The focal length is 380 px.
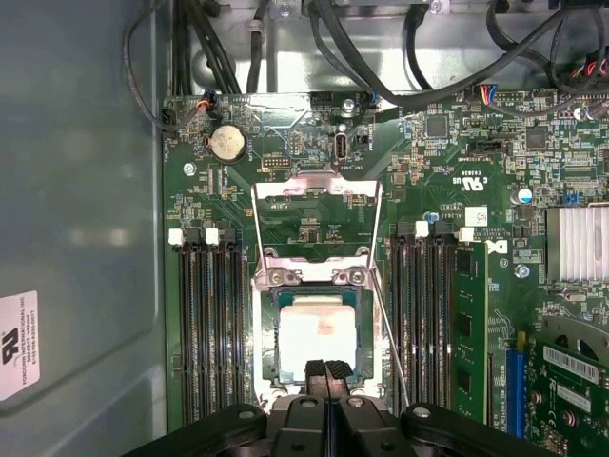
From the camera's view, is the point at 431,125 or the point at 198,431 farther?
the point at 431,125

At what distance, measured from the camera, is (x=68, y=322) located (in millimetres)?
139

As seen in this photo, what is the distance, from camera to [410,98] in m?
0.211

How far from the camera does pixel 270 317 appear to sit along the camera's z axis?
221 mm

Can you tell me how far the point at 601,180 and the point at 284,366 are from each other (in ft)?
0.702

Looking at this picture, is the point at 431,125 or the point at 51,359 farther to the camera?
the point at 431,125

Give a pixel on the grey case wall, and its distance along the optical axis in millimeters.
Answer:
[76, 189], 145 millimeters

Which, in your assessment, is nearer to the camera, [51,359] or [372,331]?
[51,359]

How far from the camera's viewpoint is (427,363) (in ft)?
0.720

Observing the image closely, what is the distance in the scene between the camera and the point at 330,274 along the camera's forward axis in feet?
0.712

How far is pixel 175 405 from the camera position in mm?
223

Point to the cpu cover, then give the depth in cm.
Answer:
[315, 188], 21.7 cm

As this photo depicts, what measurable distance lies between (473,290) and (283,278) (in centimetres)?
10.3

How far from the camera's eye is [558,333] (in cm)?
18.7

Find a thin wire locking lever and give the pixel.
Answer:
(392, 342)

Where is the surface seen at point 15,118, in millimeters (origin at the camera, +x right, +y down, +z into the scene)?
(-87, -35, 114)

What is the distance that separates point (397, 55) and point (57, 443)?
257 mm

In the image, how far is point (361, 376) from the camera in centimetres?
21.8

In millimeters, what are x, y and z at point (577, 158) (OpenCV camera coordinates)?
(161, -44, 219)

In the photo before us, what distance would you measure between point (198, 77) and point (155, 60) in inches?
1.12
